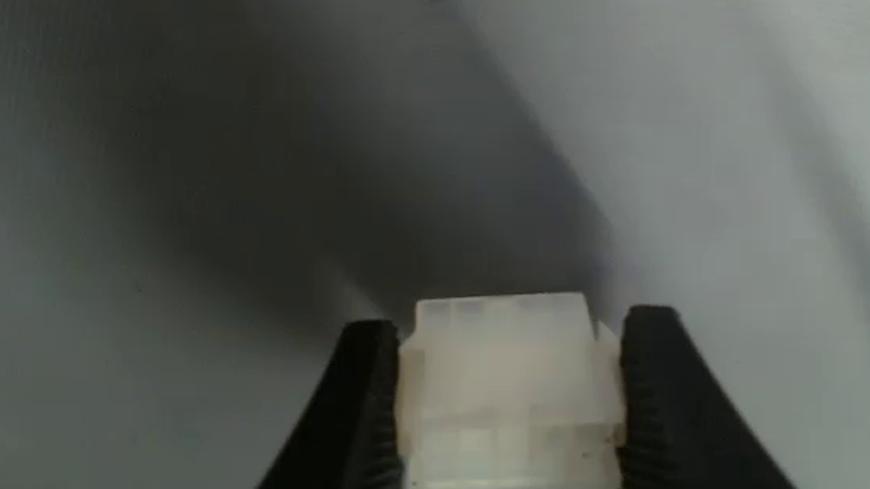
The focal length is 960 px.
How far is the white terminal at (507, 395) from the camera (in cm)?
11.0
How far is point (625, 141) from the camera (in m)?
0.128
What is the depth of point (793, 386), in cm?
14.5
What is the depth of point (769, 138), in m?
0.128
